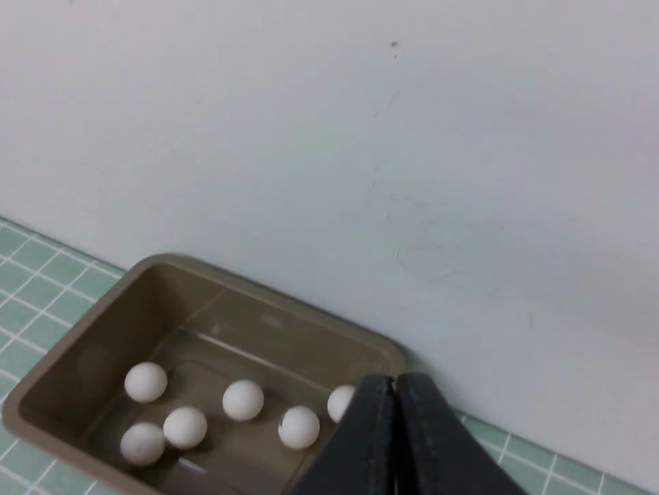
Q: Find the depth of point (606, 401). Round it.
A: I'd estimate 51cm.
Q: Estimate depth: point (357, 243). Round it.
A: That's 52cm.
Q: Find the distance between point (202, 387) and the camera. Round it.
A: 67cm, roughly.
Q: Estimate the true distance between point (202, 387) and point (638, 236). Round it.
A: Close to 46cm.
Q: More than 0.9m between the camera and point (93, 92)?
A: No
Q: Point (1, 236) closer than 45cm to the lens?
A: No
